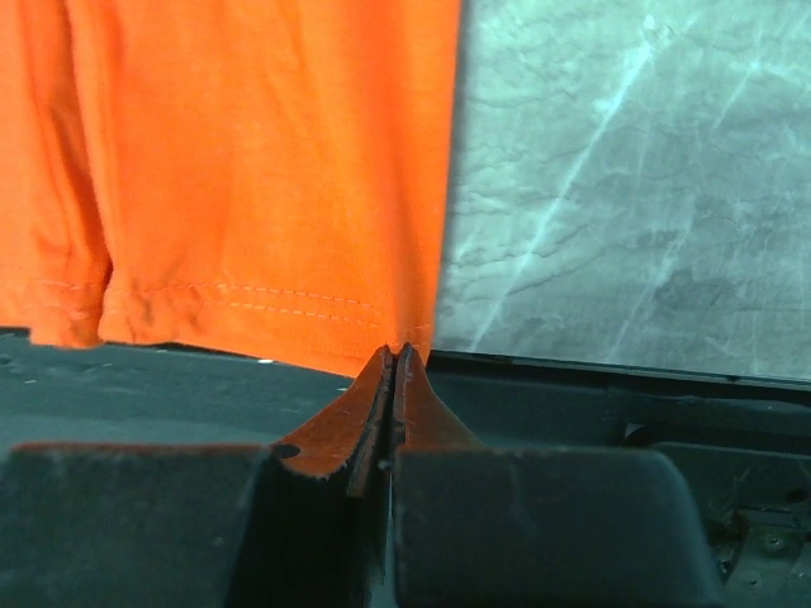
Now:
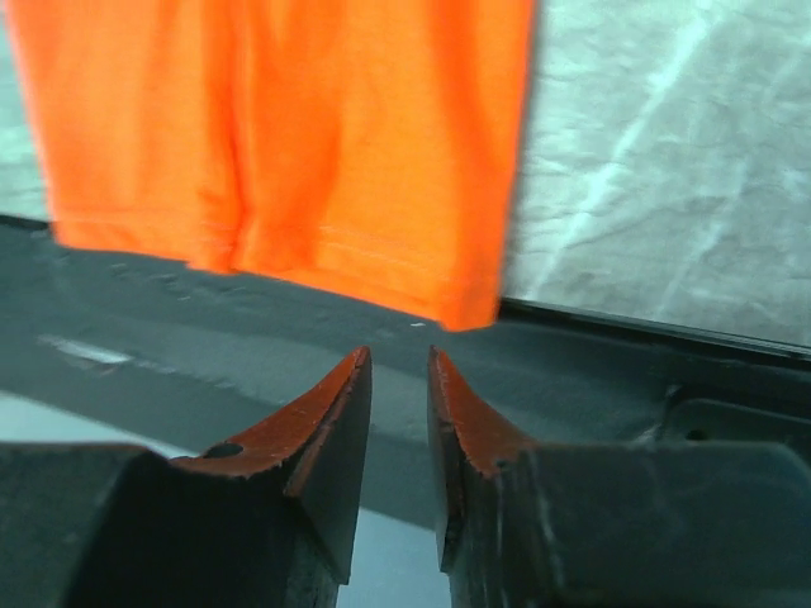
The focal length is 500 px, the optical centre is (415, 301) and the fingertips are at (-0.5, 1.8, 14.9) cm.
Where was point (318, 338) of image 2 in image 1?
[218, 415]
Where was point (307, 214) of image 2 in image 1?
[195, 271]
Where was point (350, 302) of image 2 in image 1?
[261, 368]
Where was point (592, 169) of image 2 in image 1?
[536, 205]
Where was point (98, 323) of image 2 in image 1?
out of view
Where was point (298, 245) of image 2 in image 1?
[185, 307]
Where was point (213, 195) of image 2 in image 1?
[56, 245]
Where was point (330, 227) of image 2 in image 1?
[226, 282]
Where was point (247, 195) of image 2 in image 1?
[107, 247]
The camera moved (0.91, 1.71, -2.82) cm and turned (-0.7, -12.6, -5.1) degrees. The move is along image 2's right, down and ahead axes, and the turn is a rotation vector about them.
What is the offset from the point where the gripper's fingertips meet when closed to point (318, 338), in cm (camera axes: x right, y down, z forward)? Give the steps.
Match in image 1: (218, 415)
Lens distortion: small
Corrected for the turn = (218, 415) rotated by (0.7, 12.6, 5.1) degrees = (329, 390)
Shift in y = 390 - 338 = 52 px
Pixels from centre = 390 - 301 = 89 px
Depth = (focal length * move down - pixels from centre * move ahead) / shift = (500 * 1.71 - 89 * (-2.82)) / 52 = (855 - (-250.98)) / 52 = 1105.98 / 52 = 21.3 cm
Right of the camera = (x - centre x) * depth / focal length = (318 - 415) * 21.3 / 500 = -4.1 cm
Down from the camera = (y - centre y) * depth / focal length = (338 - 301) * 21.3 / 500 = 1.6 cm
Offset = (right, down, depth) - fingertips = (-4.1, 1.6, 21.3) - (-0.5, 1.8, 14.9) = (-3.6, -0.2, 6.4) cm
Between the fingers? no
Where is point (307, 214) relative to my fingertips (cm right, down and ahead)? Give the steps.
Match in image 1: (195, 271)
Lens distortion: small
Corrected for the turn = (195, 271) rotated by (0.7, 12.6, 5.1) degrees = (320, 254)
Shift in y = 254 - 214 = 40 px
Pixels from centre = 254 - 301 = -47 px
Depth = (focal length * move down - pixels from centre * move ahead) / shift = (500 * 1.71 - (-47) * (-2.82)) / 40 = (855 - 132.54) / 40 = 722.46 / 40 = 18.1 cm
Right of the camera = (x - centre x) * depth / focal length = (307 - 415) * 18.1 / 500 = -3.9 cm
Down from the camera = (y - centre y) * depth / focal length = (214 - 301) * 18.1 / 500 = -3.1 cm
Offset = (right, down, depth) - fingertips = (-3.9, -3.1, 18.1) - (-0.5, 1.8, 14.9) = (-3.4, -4.9, 3.2) cm
Between the fingers? no
